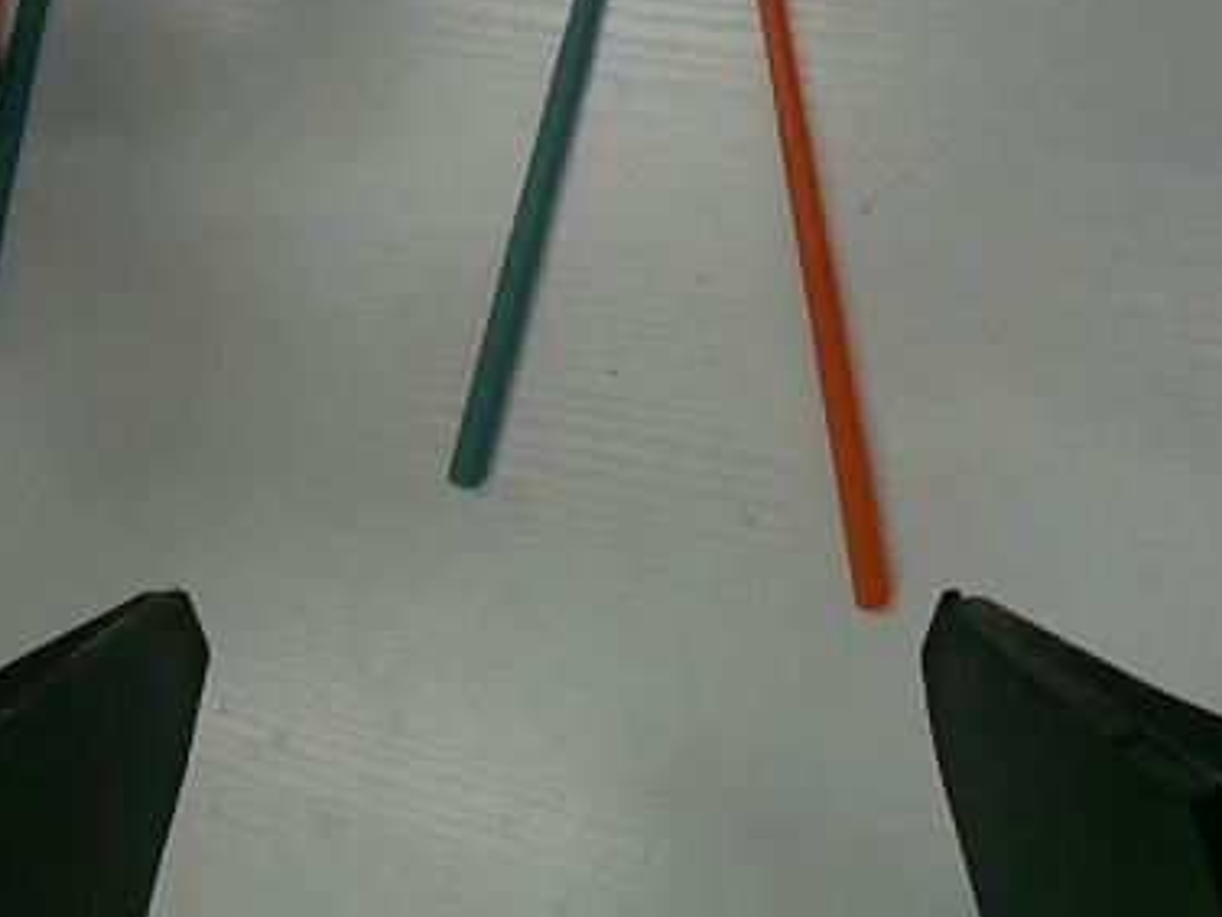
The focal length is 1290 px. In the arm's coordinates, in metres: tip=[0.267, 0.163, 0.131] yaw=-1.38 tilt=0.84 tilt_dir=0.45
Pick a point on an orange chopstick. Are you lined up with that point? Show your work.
Orange chopstick: at (814, 252)
Spot straight below the gripper: (735, 509)
Gap right in the image ~ 0.017 m
Gap up in the image ~ 0.054 m
Image right, in the arm's axes = (cos(yaw), sin(yaw)) = (cos(-1.38), sin(-1.38)) = (0.190, -0.982)
Image up, in the arm's axes = (-sin(yaw), cos(yaw)) = (0.982, 0.190)
Move = gap right * image right + gap up * image up = 0.017 * (0.190, -0.982) + 0.054 * (0.982, 0.190) = (0.056, -0.006) m
New position = tip + move = (0.267, 0.163) + (0.056, -0.006) = (0.323, 0.157) m
Distance to move = sqrt(0.056**2 + (-0.006)**2) = 0.056 m
Lined up (within 0.02 m)? 0.056 >= 0.02, so no
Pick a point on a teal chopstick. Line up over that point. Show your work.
Teal chopstick: at (576, 56)
Spot straight below the gripper: (735, 509)
Gap right in the image ~ -0.033 m
Gap up in the image ~ 0.098 m
Image right, in the arm's axes = (cos(yaw), sin(yaw)) = (cos(-1.38), sin(-1.38)) = (0.190, -0.982)
Image up, in the arm's axes = (-sin(yaw), cos(yaw)) = (0.982, 0.190)
Move = gap right * image right + gap up * image up = -0.033 * (0.190, -0.982) + 0.098 * (0.982, 0.190) = (0.090, 0.051) m
New position = tip + move = (0.267, 0.163) + (0.090, 0.051) = (0.357, 0.214) m
Distance to move = sqrt(0.090**2 + 0.051**2) = 0.103 m
Lined up already (within 0.02 m)? 0.103 >= 0.02, so no
